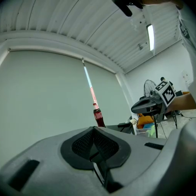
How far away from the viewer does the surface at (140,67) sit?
259 cm
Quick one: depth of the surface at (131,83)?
293 cm
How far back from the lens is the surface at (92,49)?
140 cm
